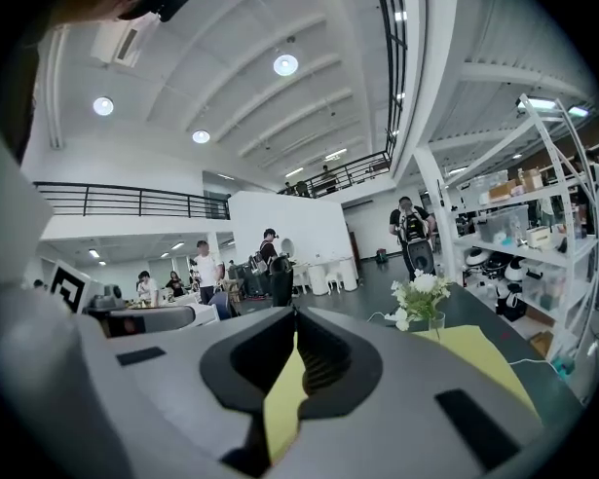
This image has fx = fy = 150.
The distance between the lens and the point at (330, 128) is 5607 millimeters.
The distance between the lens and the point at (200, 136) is 3280 millimeters.
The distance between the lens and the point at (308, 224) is 3871 millimeters.
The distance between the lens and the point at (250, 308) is 3291 millimeters.
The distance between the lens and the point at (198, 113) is 3428 millimeters.
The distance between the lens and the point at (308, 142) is 6448 millimeters.
